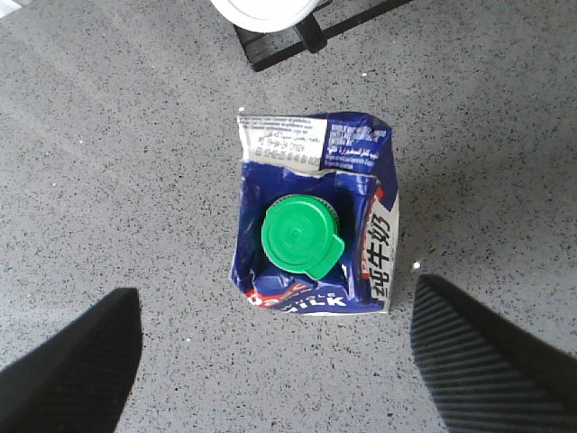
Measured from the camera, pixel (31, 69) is 49.1 cm away.
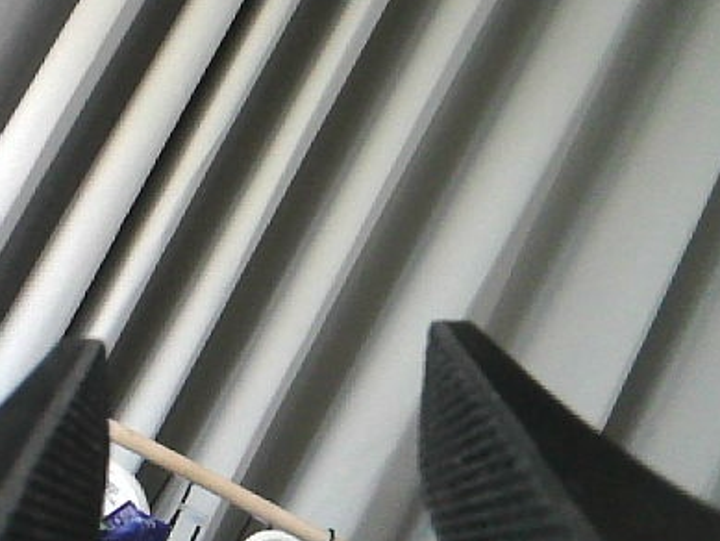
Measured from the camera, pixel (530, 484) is 8.8 cm away.
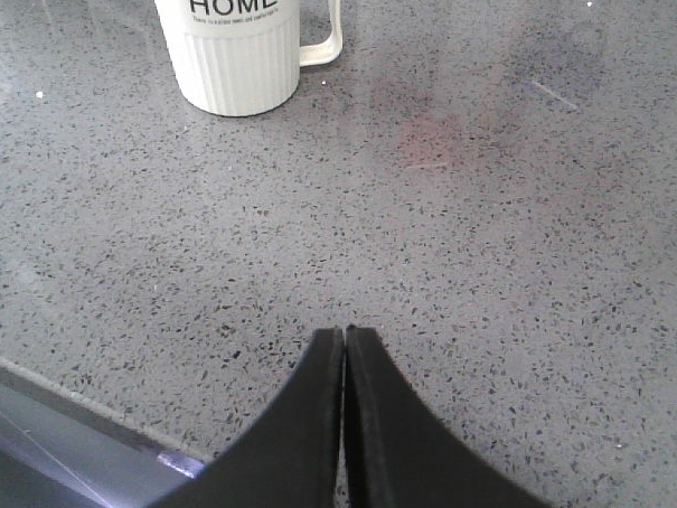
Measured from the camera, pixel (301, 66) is 35.8 cm away.
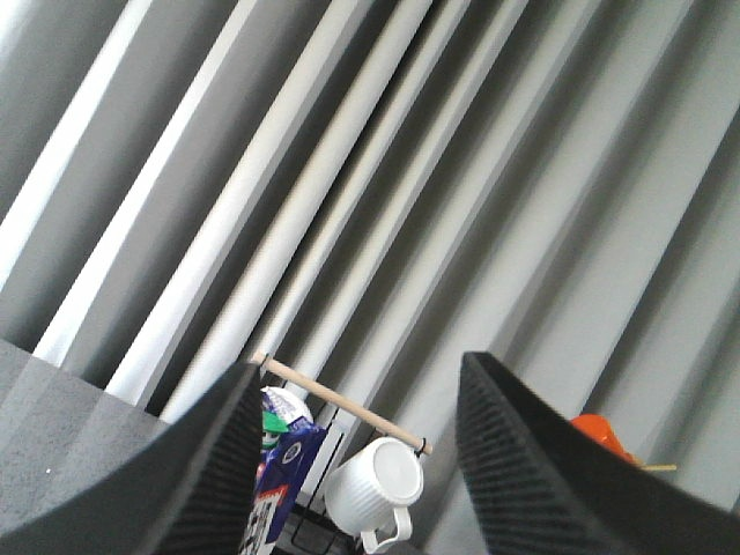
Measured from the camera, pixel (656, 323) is 91.8 cm away.
